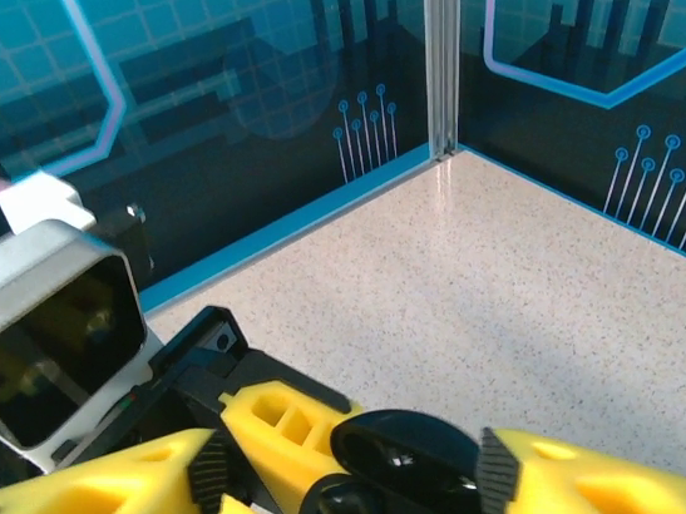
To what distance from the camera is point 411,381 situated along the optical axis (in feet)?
1.765

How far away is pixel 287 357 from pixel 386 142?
0.455 m

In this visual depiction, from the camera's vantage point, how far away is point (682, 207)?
0.617 metres

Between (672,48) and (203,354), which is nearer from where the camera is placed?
(203,354)

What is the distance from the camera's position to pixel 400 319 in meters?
0.607

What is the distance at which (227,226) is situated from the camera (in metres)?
0.766

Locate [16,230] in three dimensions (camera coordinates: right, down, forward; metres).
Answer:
(-0.092, -0.008, 0.138)

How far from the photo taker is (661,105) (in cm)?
58.5

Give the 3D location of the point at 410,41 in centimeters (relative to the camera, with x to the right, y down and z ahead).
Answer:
(10.9, -34.4, 79.3)

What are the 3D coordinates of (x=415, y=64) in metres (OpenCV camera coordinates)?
(0.121, -0.320, 0.823)

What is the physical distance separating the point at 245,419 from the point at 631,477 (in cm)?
10.3

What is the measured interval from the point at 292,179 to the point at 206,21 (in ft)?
0.872

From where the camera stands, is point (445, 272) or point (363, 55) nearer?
point (445, 272)

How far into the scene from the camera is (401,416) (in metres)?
0.123

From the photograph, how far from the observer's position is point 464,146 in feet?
2.944

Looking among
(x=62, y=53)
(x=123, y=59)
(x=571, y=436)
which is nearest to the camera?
(x=571, y=436)

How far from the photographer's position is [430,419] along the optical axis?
122 mm

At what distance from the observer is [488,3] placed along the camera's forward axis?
0.724m

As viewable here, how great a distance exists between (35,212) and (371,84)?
719 mm

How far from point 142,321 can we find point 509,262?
1.926 ft

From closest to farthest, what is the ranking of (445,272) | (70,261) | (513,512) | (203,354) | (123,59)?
1. (513,512)
2. (70,261)
3. (203,354)
4. (123,59)
5. (445,272)

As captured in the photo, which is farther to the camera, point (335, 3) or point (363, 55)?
point (363, 55)

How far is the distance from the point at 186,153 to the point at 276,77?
0.165m
